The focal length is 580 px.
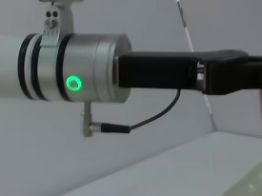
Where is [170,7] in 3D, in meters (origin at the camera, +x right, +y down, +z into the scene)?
(0.065, -0.148, 0.943)

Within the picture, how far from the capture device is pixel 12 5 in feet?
2.79

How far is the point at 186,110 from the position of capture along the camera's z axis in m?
0.97

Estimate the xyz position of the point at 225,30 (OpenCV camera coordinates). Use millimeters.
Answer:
(138, -98, 855)

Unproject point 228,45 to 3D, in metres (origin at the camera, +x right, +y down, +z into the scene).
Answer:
(0.143, -0.078, 0.864)

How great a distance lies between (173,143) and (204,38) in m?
0.18

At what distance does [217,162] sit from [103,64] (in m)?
0.43

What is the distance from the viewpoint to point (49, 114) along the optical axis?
2.930 feet

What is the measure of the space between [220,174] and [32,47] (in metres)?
0.41

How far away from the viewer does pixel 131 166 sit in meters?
0.95

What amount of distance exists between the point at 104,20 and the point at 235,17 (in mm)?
205

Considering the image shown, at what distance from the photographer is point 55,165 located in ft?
2.97

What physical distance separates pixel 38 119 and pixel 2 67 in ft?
1.39

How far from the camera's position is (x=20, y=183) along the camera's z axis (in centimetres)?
88.9

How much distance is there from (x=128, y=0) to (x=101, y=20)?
5.4 cm

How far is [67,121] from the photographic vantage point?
90.4 cm

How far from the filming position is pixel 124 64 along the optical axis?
0.45 meters

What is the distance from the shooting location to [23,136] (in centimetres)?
88.2
